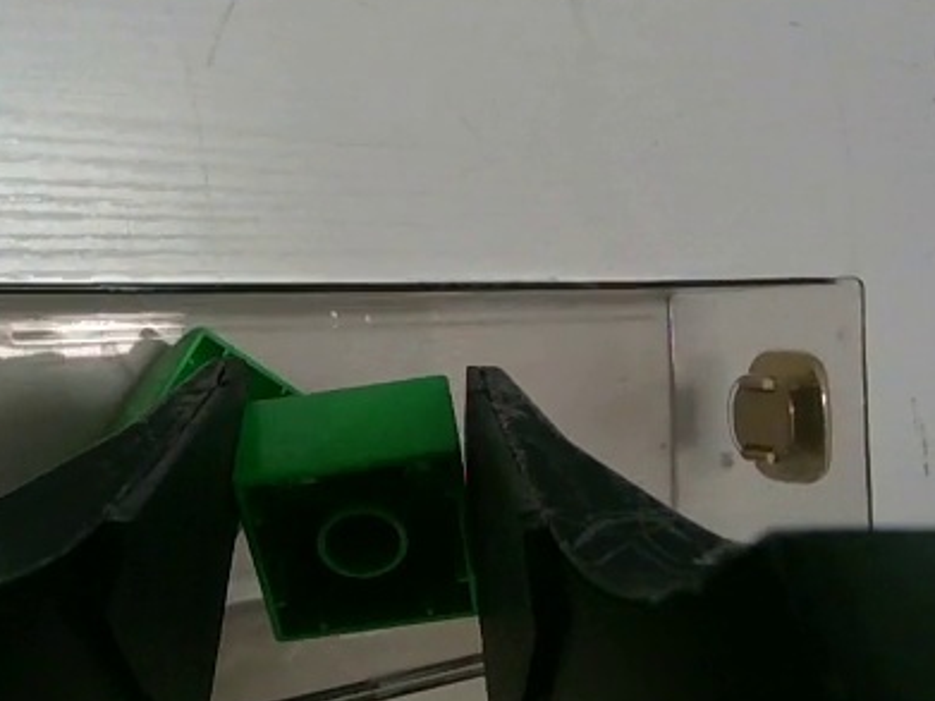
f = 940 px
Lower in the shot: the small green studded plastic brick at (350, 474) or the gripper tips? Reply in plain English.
In the shot, the small green studded plastic brick at (350, 474) appears lower than the gripper tips.

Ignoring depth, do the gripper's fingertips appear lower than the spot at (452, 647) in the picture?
No.

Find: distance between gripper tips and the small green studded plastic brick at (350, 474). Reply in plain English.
Distance from the fingertips to the small green studded plastic brick at (350, 474): 0.9 inches.

